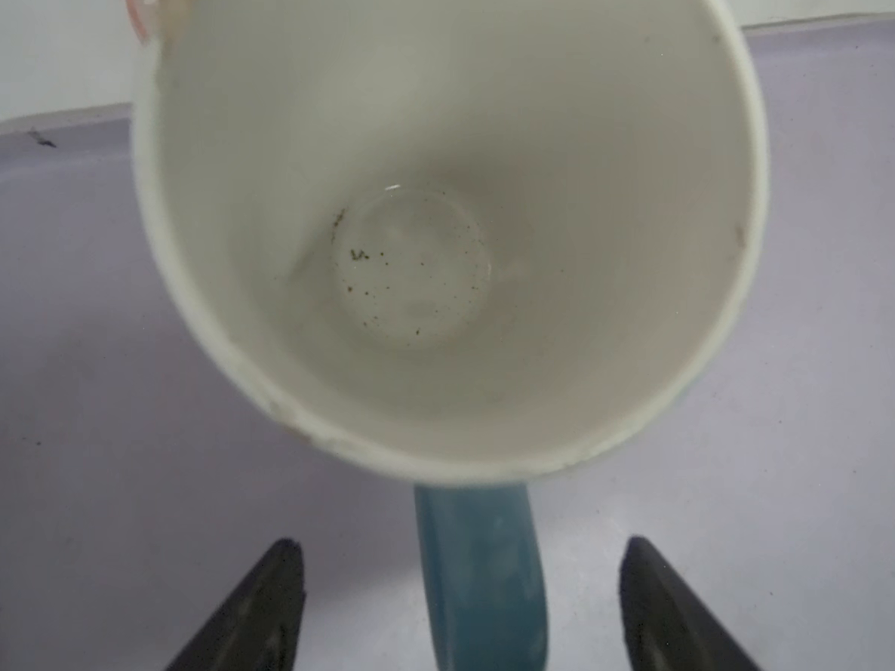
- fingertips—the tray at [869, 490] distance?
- Roughly 178 millimetres.
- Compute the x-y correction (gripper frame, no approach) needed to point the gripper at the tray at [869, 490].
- Right by 152 millimetres, down by 61 millimetres.
